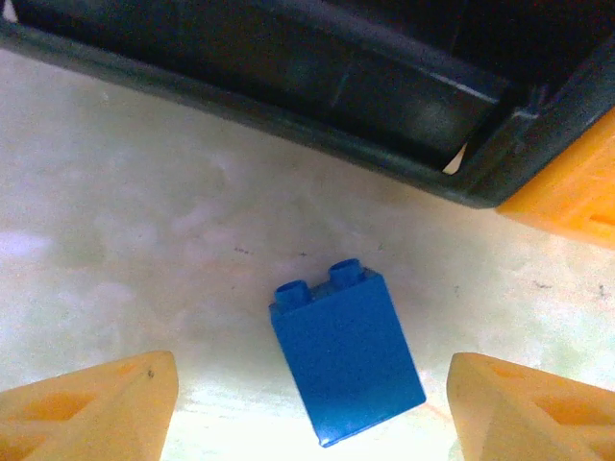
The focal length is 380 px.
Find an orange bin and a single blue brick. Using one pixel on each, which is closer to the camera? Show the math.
Orange bin: at (577, 192), depth ≈ 7.7 cm
Single blue brick: at (346, 370), depth ≈ 9.9 cm
Comparison: 7.7 < 9.9
Closer: orange bin
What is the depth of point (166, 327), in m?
0.106
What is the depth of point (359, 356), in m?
0.099
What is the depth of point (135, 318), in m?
0.105
